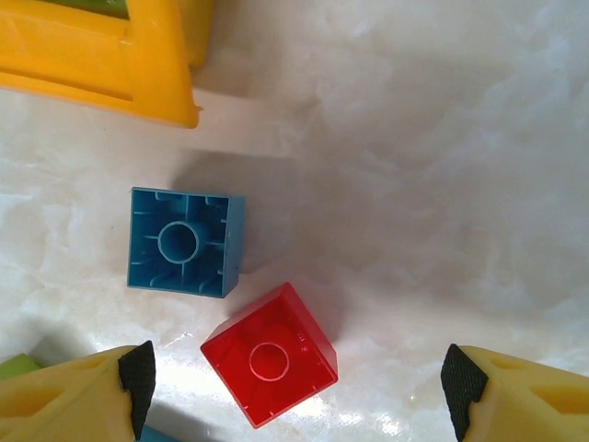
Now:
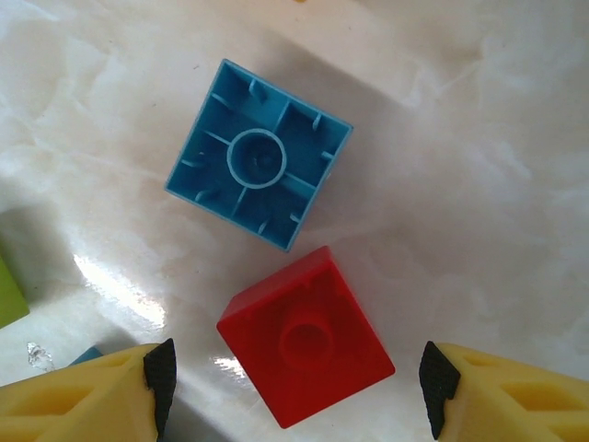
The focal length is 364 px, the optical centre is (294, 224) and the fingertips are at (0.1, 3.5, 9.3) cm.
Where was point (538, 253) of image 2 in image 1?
[432, 220]
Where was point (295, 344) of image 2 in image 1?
[261, 362]
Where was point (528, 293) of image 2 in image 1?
[439, 253]
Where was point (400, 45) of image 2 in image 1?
[259, 117]
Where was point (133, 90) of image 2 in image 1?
[95, 223]
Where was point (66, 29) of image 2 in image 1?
[39, 200]
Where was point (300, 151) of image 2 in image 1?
[215, 221]
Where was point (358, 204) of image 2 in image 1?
[280, 239]
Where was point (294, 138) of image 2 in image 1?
[211, 213]
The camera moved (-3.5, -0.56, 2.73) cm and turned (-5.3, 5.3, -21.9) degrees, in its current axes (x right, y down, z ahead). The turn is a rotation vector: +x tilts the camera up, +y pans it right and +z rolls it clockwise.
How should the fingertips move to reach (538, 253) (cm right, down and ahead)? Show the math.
Same point in image 1: (432, 220)
Lens distortion: small
Without the rotation = (432, 220) rotated by (5.3, -5.3, 21.9) degrees = (393, 232)
Shift in x = 393 − 538 = -145 px
Pixels from centre = 393 − 294 = 99 px
Depth = (focal length × move right − pixels from centre × move ahead) / shift = (364 × (-3.5) − 99 × 2.73) / (-145) = (-1274 − 270.27) / (-145) = -1544.27 / (-145) = 10.7 cm
Right of the camera = (x − centre x) × depth / focal length = (538 − 294) × 10.7 / 364 = 7.2 cm
Down from the camera = (y − centre y) × depth / focal length = (253 − 224) × 10.7 / 364 = 0.9 cm
Offset = (right, down, depth) − fingertips = (7.2, 0.9, 10.7) − (0.1, 3.5, 9.3) = (7.1, -2.6, 1.4) cm
Between the fingers? no
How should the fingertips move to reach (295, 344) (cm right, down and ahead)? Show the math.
Same point in image 1: (261, 362)
Lens distortion: small
Without the rotation = (261, 362) rotated by (5.3, -5.3, 21.9) degrees = (186, 300)
Shift in x = 186 − 295 = -109 px
Pixels from centre = 186 − 294 = -108 px
Depth = (focal length × move right − pixels from centre × move ahead) / shift = (364 × (-3.5) − (-108) × 2.73) / (-109) = (-1274 − (-294.84)) / (-109) = -979.16 / (-109) = 9.0 cm
Right of the camera = (x − centre x) × depth / focal length = (295 − 294) × 9.0 / 364 = 0.0 cm
Down from the camera = (y − centre y) × depth / focal length = (344 − 224) × 9.0 / 364 = 3.0 cm
Offset = (right, down, depth) − fingertips = (0.0, 3.0, 9.0) − (0.1, 3.5, 9.3) = (-0.1, -0.5, -0.3) cm
Between the fingers? yes
